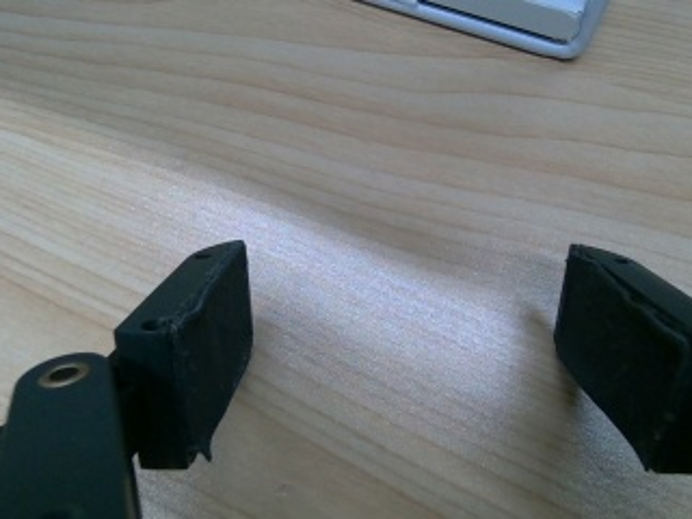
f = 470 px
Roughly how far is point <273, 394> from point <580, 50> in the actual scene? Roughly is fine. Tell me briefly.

roughly 13 cm

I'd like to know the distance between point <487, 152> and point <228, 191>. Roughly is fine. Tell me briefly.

It's about 7 cm.

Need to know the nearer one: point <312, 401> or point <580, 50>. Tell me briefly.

That's point <312, 401>.

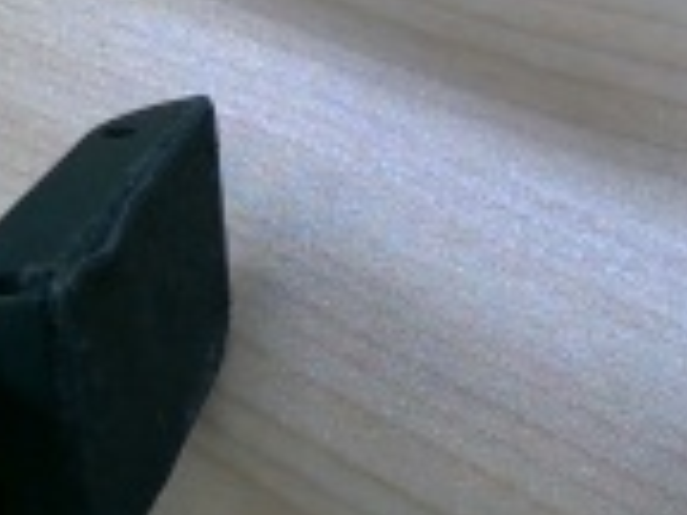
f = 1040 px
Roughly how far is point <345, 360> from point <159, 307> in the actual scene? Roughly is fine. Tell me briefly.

roughly 3 cm

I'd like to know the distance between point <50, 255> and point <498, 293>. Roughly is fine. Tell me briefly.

It's about 5 cm.

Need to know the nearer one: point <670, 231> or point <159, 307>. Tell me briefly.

That's point <159, 307>.

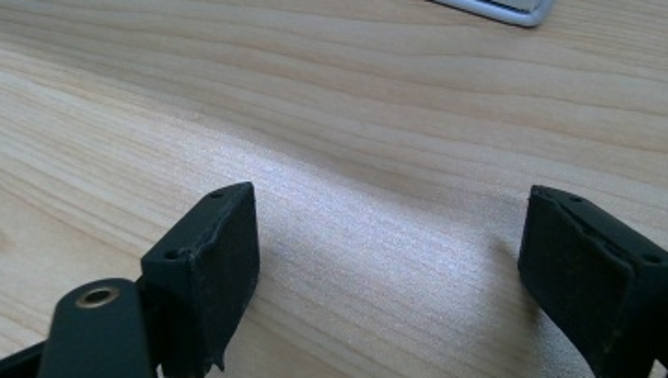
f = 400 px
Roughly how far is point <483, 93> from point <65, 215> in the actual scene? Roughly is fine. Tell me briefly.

roughly 13 cm

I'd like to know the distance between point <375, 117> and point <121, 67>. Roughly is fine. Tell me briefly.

It's about 9 cm.

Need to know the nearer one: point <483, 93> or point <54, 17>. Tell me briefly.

That's point <483, 93>.

